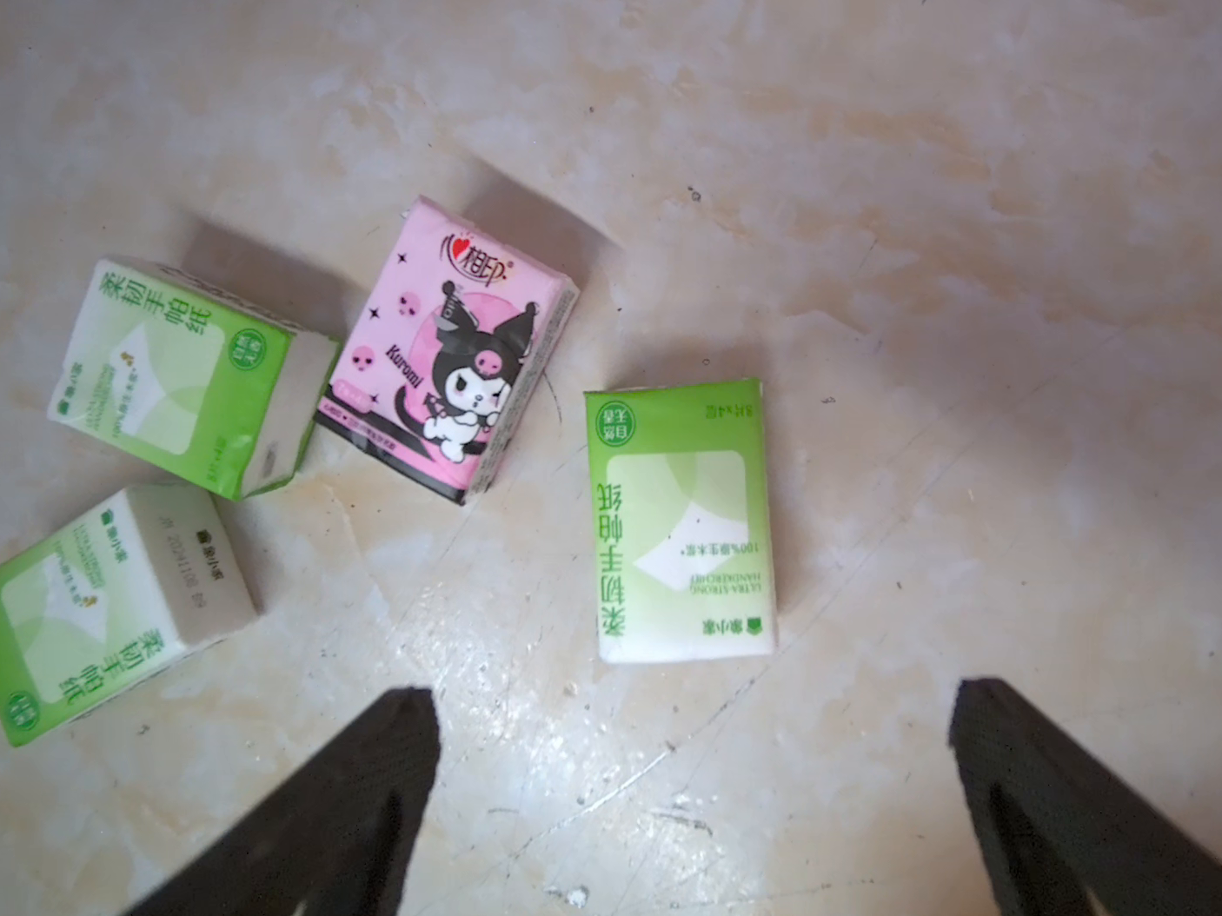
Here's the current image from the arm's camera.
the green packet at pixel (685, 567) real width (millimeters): 48
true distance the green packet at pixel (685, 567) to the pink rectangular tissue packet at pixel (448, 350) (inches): 3.6
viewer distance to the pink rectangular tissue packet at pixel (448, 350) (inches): 6.8
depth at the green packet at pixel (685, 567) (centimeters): 16.3
